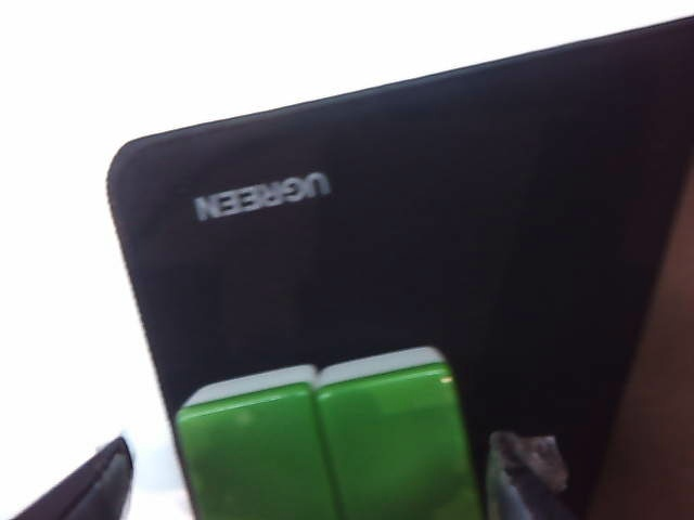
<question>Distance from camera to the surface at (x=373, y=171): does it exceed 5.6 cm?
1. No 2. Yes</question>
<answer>2.</answer>
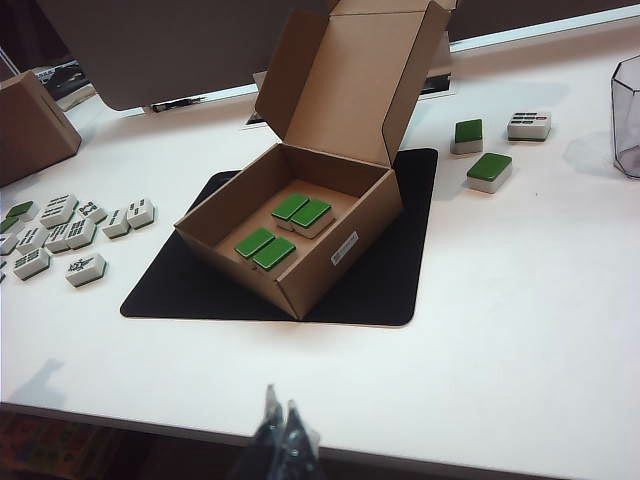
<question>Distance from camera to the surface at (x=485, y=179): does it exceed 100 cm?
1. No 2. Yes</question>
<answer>1.</answer>
